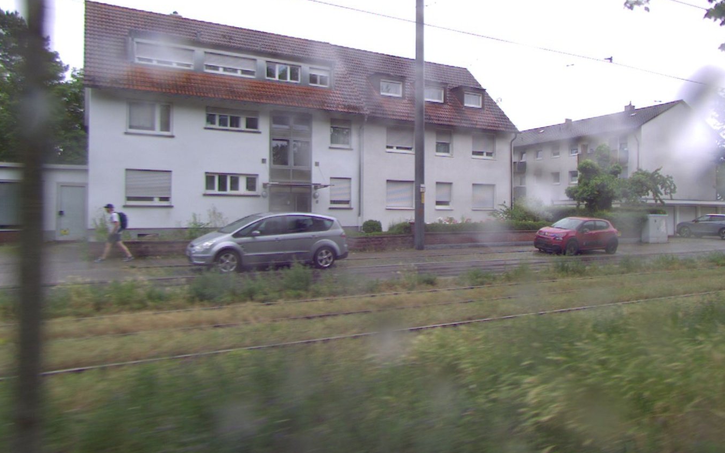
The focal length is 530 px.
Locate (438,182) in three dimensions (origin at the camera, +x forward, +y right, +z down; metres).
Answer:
(29.15, 4.24, -2.32)

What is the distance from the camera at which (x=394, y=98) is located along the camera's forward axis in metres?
28.2

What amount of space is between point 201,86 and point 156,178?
4.21m

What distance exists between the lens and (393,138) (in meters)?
27.8

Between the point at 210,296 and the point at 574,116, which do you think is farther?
the point at 574,116

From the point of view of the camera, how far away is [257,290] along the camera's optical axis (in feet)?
33.1

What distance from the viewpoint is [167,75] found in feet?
74.7

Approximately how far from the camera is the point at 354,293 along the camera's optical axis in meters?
10.2

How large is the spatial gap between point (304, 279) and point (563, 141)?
48.4 m

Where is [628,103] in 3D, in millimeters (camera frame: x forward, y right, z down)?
(53116, 27660, -12233)

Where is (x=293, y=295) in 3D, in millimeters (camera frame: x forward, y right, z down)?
(9932, -1265, 1227)

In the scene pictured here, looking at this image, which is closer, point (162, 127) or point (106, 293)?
point (106, 293)

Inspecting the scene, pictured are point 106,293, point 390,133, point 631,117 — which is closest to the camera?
point 106,293

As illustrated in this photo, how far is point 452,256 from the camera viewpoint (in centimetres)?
1861

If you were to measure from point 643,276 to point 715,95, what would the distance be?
4234 cm

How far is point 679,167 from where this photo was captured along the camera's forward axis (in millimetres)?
47812

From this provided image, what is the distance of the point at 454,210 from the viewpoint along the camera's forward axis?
96.5 ft

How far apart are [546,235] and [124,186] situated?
17.4 m

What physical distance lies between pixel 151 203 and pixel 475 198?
17143 mm

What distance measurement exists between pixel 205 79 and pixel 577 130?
38965mm

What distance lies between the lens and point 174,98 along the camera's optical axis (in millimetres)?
22740

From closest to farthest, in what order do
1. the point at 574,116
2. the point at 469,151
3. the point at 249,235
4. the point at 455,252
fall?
the point at 249,235 < the point at 455,252 < the point at 469,151 < the point at 574,116

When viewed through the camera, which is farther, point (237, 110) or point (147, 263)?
point (237, 110)
